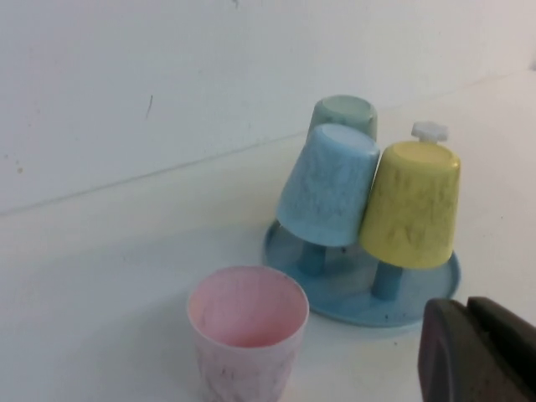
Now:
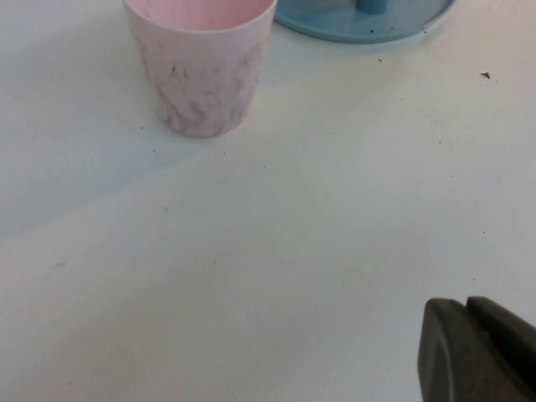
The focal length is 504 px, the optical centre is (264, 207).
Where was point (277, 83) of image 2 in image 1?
[307, 363]
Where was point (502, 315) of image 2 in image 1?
on the gripper
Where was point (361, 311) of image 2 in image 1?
out of view
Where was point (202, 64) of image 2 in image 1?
[246, 369]
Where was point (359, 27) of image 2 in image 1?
[375, 312]
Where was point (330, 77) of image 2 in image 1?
[352, 359]
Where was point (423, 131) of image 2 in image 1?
out of view
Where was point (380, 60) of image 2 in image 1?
[396, 343]
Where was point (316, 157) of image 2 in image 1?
out of view
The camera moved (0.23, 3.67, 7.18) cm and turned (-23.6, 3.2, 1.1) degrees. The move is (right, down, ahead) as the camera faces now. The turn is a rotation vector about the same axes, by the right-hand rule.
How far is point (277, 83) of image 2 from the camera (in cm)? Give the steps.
Match in image 1: (307, 363)
Lens distortion: small
With the camera's turn undone = (307, 363) rotated by (23.6, -3.2, -1.1) degrees = (278, 150)
Disparity in y = 150 - 83 = 67 px
Pixels from centre = 150 - 207 = -57 px
Depth = (focal length · move down - pixels from centre · move ahead) / disparity = (504 · 3.67 - (-57) · 7.18) / 67 = (1849.68 - (-409.26)) / 67 = 2258.94 / 67 = 33.7 cm
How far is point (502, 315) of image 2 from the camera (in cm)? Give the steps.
Match in image 1: it moves with the camera, so can't triangulate
Depth ≈ 10.0 cm
